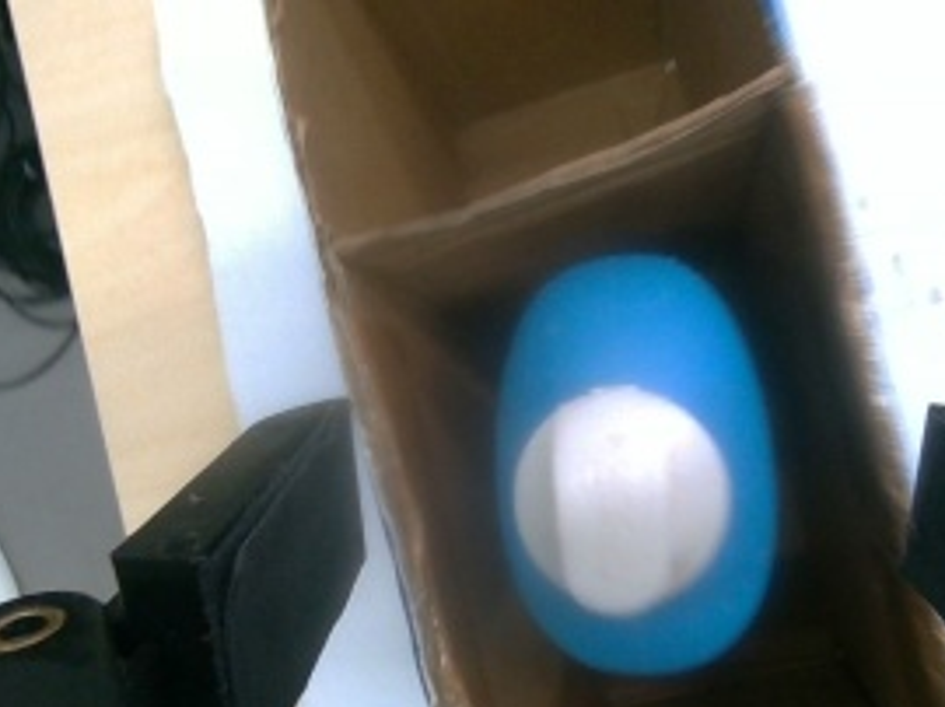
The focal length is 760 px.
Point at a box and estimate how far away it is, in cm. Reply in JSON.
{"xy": [537, 134], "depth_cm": 31.2}
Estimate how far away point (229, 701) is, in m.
0.069
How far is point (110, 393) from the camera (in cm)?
37.2
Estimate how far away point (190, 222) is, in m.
0.365
